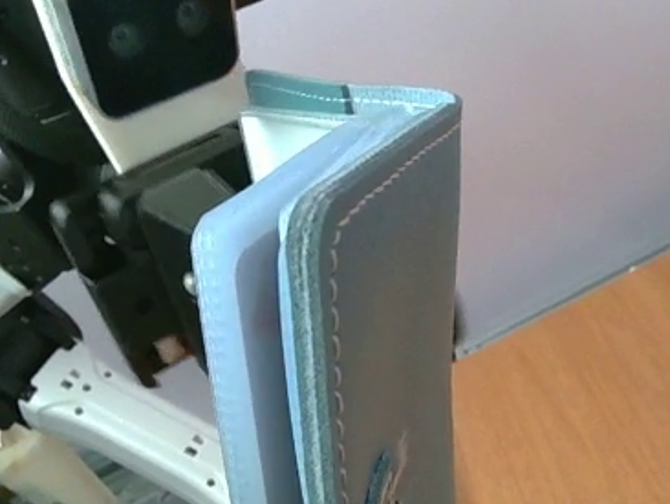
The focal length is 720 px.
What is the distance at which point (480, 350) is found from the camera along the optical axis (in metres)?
0.735

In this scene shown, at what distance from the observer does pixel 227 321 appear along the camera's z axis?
0.080 metres

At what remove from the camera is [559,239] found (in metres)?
0.768

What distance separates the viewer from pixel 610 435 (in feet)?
1.865

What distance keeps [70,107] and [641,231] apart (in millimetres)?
666

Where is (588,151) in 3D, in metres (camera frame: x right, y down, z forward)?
(0.253, -0.100, 0.724)

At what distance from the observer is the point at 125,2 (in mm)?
176

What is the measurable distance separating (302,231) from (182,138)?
0.139 metres

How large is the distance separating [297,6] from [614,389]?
1.400 feet

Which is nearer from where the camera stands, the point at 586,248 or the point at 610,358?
the point at 610,358

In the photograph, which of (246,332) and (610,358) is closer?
(246,332)

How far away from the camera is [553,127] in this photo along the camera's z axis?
27.97 inches

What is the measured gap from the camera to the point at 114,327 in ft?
0.709

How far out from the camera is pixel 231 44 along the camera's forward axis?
0.197m

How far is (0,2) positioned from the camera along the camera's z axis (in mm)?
239

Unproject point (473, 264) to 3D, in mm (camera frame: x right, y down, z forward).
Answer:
(149, 14, 777)

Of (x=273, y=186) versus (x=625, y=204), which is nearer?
(x=273, y=186)

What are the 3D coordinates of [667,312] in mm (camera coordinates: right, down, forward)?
(297, 54, 637)

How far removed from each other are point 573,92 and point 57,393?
528 mm

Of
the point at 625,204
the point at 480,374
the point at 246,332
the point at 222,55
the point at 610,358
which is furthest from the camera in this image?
the point at 625,204

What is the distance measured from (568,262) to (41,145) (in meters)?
0.633

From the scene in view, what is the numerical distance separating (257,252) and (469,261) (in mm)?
714

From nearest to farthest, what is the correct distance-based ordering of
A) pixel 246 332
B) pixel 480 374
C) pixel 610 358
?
pixel 246 332 < pixel 610 358 < pixel 480 374
